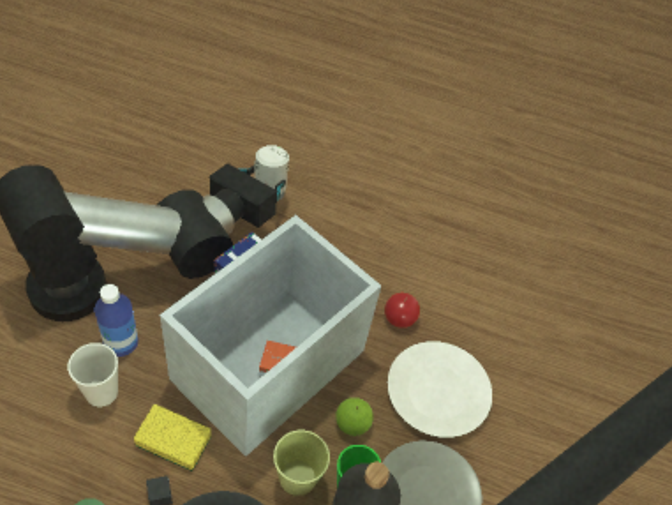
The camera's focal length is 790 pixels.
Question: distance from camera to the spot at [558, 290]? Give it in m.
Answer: 1.60 metres

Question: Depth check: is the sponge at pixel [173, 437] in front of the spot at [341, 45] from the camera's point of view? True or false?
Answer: true

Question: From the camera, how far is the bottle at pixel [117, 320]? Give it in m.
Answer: 1.32 metres

